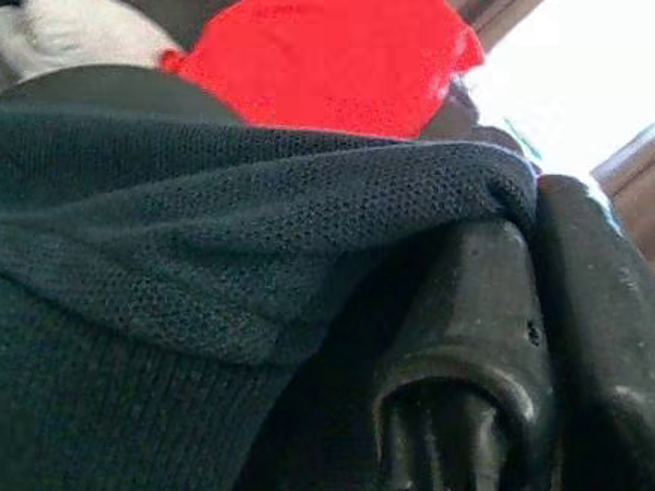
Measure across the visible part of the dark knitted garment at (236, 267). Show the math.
Real size ≈ 5.1 cm
Edge pixels: (236, 127), (236, 475)
Apparent size = 475 − 127 = 348 px
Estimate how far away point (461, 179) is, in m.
0.076
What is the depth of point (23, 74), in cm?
78.5
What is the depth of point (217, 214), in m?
0.082
